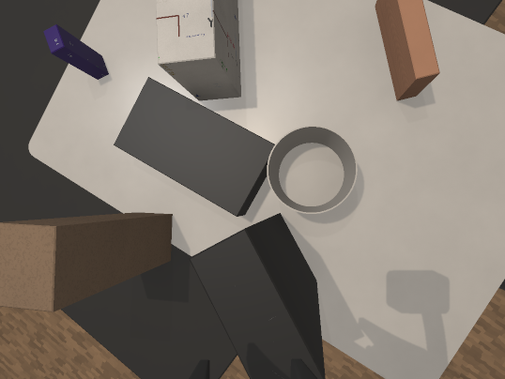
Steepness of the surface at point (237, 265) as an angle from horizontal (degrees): 0
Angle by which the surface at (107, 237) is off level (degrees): 90
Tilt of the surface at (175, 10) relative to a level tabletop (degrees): 0
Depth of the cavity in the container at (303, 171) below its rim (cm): 7.1
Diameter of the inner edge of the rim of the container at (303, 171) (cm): 7.8
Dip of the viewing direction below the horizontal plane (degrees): 81
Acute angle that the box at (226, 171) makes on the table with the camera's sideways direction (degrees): 29
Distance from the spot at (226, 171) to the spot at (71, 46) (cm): 20.7
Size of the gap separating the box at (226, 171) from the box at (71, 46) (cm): 7.5
